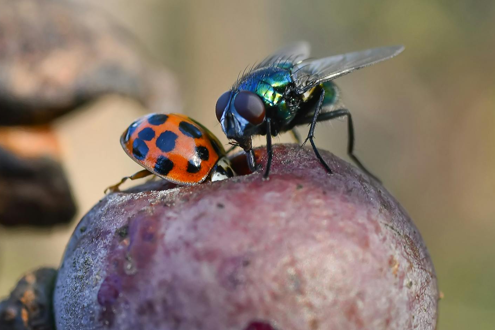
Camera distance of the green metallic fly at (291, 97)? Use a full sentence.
The range from the camera to the green metallic fly at (291, 97) is 1.9 inches.
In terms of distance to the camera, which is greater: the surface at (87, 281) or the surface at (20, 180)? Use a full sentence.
In this photo, of the surface at (87, 281) and the surface at (20, 180), the more distant one is the surface at (20, 180).
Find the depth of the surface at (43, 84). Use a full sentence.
As far as I can tell, the surface at (43, 84) is 2.6 inches from the camera.
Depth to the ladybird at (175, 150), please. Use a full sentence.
The ladybird at (175, 150) lies at roughly 1.8 inches from the camera.
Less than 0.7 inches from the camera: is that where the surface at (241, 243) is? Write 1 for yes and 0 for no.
0
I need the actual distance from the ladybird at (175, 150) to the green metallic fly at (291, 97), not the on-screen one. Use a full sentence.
From the ladybird at (175, 150) to the green metallic fly at (291, 97) it is 0.3 inches.
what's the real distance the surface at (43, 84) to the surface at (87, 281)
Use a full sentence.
The surface at (43, 84) and the surface at (87, 281) are 1.0 inches apart.
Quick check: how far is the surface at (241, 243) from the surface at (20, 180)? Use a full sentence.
The estimated distance from the surface at (20, 180) to the surface at (241, 243) is 1.2 inches.
